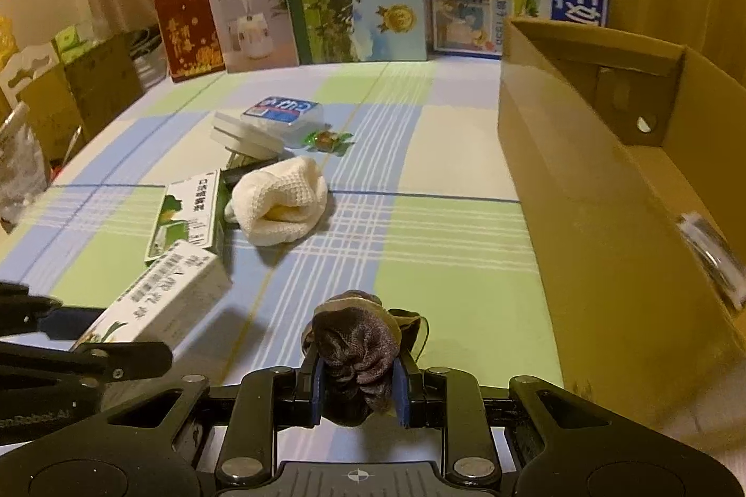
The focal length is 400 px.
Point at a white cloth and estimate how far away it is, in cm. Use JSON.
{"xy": [277, 204], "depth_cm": 27.9}
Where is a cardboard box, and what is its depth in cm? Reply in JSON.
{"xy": [624, 132], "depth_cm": 33.8}
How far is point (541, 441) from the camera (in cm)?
6.2
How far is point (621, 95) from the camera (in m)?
0.309
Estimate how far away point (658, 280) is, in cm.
10.0
